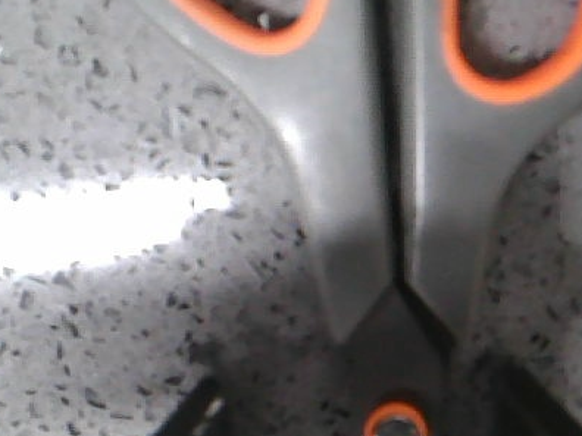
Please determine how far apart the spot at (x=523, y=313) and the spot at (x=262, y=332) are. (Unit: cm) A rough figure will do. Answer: 4 cm
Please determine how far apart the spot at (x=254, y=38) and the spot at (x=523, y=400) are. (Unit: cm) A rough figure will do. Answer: 6 cm
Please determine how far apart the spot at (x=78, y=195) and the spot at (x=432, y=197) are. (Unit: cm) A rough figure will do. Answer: 6 cm
